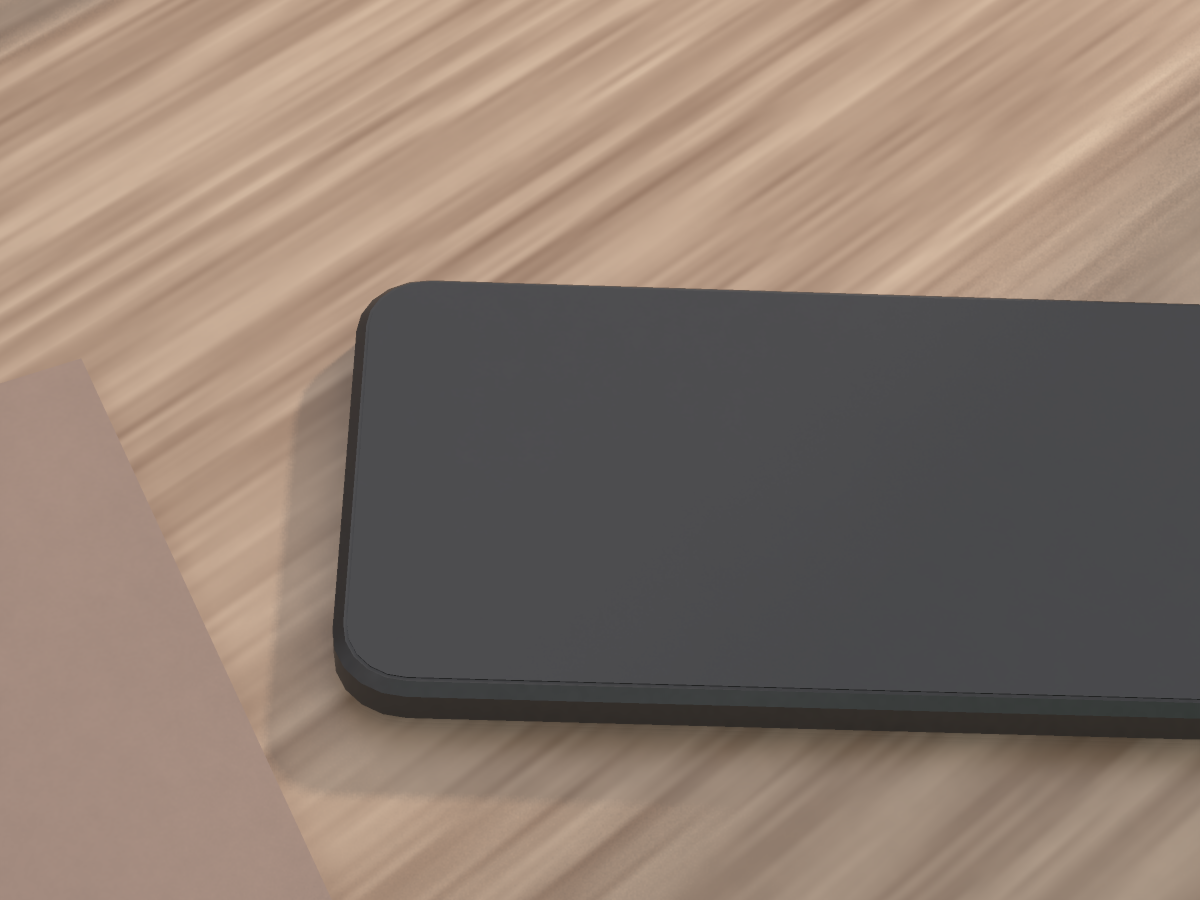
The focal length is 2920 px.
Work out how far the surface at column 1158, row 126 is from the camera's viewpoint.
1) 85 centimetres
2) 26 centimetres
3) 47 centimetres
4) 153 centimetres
3
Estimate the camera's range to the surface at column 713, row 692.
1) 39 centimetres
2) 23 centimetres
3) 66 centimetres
1
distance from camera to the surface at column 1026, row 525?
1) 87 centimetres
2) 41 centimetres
2
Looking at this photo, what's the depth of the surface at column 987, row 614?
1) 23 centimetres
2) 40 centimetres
2
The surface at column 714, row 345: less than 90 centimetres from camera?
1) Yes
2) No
1
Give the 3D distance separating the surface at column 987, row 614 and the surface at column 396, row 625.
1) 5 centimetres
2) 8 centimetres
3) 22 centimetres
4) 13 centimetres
2
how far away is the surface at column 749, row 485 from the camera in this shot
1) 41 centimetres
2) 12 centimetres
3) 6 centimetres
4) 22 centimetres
1
